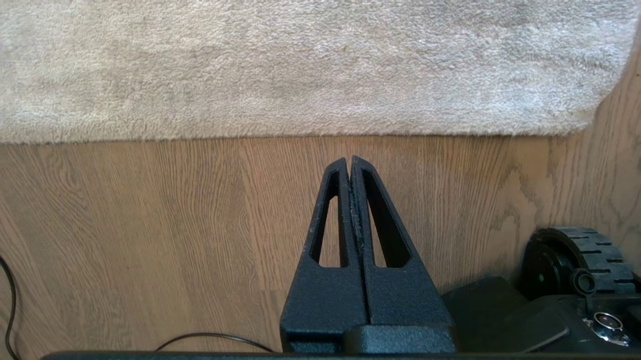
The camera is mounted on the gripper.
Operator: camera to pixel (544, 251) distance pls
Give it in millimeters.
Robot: ~472 mm
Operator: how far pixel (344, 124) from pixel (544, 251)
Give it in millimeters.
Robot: ~348 mm
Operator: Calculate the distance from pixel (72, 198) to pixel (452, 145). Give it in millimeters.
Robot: ~583 mm
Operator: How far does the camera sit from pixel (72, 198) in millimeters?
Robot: ~510 mm
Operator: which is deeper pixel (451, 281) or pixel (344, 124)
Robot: pixel (451, 281)
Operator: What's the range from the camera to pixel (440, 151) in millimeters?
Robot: ~457 mm
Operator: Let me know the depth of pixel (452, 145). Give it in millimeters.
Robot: ~453 mm
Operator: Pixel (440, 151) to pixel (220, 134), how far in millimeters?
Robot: ~306 mm
